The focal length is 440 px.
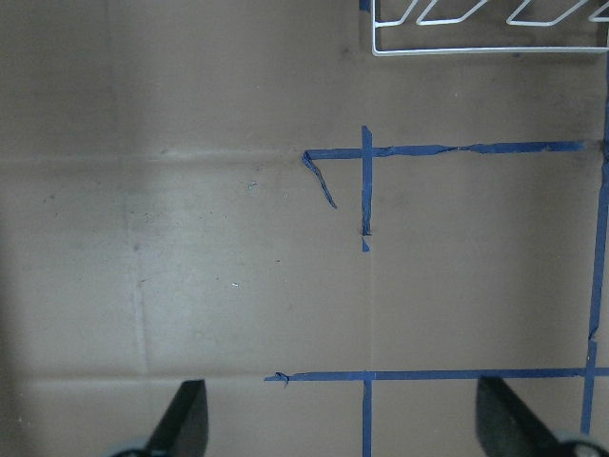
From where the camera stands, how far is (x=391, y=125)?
443mm

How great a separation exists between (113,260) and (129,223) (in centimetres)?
4.5

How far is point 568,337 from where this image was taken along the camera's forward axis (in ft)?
1.55

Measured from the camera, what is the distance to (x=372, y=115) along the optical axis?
44.3cm

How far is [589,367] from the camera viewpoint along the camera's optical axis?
0.48 metres

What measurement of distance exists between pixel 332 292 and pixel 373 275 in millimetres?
47

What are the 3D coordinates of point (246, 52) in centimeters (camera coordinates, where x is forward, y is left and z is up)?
(43.6, 5.9, 17.3)

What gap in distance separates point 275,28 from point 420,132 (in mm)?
176

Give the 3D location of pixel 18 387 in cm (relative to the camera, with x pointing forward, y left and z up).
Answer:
(50.1, 32.8, -18.2)

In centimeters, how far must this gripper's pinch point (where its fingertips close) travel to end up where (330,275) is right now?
31.0

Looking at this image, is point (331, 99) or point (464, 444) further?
point (464, 444)

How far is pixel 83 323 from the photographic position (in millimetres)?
486

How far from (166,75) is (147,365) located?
311mm

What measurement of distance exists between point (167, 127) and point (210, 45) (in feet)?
0.30

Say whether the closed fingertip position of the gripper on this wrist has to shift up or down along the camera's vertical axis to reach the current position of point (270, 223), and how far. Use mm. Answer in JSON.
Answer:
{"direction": "up", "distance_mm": 63}

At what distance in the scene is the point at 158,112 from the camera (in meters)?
0.45

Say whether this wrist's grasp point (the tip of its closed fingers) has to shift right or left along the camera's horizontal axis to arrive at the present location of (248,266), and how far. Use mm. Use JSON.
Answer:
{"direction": "left", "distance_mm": 73}

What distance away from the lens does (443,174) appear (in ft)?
1.48

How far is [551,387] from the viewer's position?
18.96 inches

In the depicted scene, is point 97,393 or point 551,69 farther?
point 97,393

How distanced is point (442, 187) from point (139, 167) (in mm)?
311

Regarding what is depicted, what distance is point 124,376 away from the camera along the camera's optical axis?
0.49 meters

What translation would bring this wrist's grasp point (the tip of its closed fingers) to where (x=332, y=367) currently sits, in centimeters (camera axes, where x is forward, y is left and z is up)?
(32.5, -1.7, -9.4)

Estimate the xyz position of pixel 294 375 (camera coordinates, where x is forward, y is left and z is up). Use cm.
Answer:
(48.8, 1.3, -16.2)
